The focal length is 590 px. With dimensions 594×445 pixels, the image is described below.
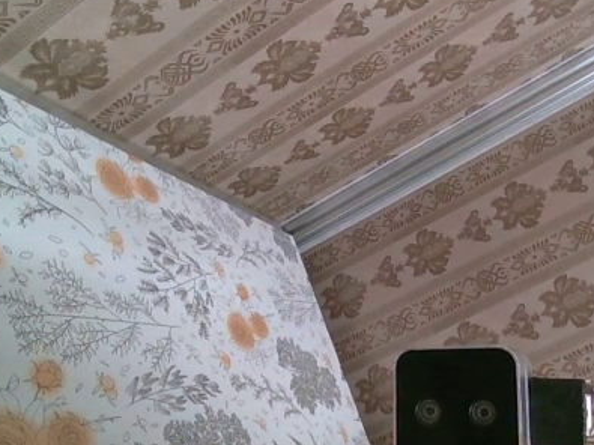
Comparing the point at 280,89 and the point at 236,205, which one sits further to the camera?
the point at 236,205

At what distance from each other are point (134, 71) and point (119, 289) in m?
0.201

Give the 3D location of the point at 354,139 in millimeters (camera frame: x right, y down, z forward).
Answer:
(73, -104, 743)

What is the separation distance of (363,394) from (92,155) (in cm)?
46.0

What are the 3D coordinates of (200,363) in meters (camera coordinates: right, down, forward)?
(-0.080, 0.118, 0.496)

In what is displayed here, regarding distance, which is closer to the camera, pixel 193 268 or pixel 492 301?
pixel 193 268

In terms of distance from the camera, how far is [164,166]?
0.639 m

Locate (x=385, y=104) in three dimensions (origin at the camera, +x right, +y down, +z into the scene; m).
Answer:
(0.106, -0.139, 0.700)

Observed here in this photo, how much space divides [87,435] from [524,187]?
596 millimetres

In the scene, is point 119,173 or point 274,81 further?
point 274,81

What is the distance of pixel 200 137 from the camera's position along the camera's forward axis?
649mm

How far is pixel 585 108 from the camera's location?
0.731 m

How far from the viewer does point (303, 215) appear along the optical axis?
0.856 metres

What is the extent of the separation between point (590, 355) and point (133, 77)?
1.883ft

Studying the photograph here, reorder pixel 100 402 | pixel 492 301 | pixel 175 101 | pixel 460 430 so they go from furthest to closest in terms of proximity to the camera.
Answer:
pixel 492 301 → pixel 175 101 → pixel 100 402 → pixel 460 430

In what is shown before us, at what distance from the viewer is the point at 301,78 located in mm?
618

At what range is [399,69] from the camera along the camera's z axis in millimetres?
652

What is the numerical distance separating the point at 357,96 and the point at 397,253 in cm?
23.8

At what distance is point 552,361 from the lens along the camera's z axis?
66.6 centimetres

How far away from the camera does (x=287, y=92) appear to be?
63.0 cm

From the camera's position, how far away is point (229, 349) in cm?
54.4

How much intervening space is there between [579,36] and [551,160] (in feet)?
0.498

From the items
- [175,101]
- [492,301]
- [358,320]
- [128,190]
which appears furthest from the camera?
[358,320]
